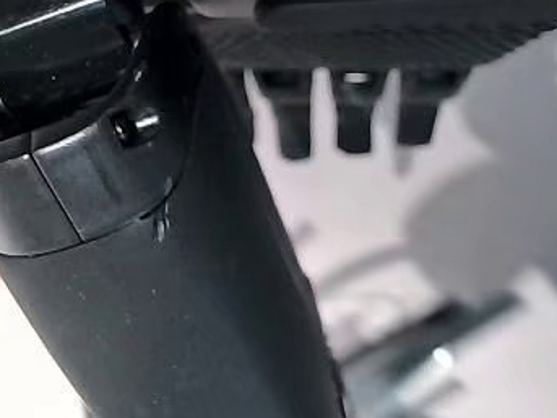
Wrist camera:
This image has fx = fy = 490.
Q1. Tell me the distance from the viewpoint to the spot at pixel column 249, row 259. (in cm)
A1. 7.7cm

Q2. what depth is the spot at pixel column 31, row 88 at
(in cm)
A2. 6.2cm

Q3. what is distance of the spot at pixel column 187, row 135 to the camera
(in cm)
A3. 6.8cm

